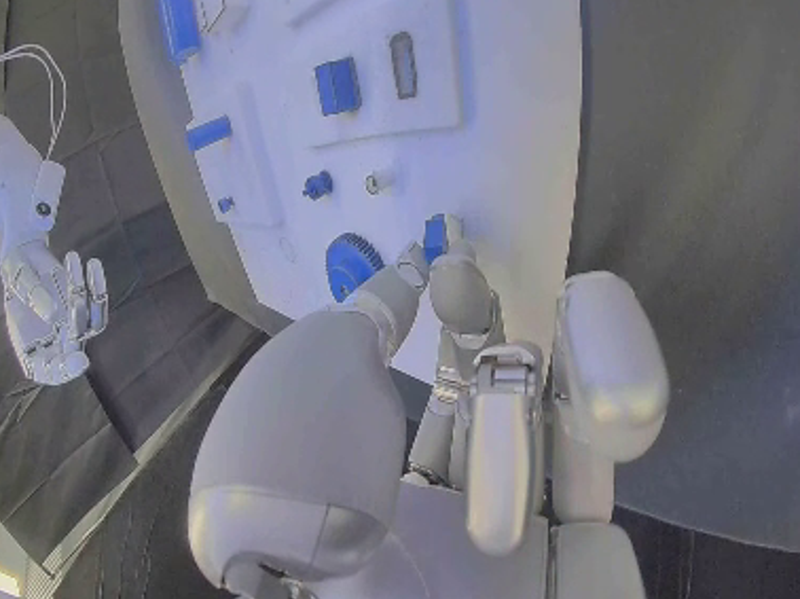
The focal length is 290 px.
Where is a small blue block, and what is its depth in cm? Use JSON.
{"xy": [337, 81], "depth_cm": 12.3}
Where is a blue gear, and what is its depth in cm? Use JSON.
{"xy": [350, 261], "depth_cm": 20.2}
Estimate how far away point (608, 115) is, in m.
0.08
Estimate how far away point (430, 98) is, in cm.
11.5
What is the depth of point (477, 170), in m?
0.13
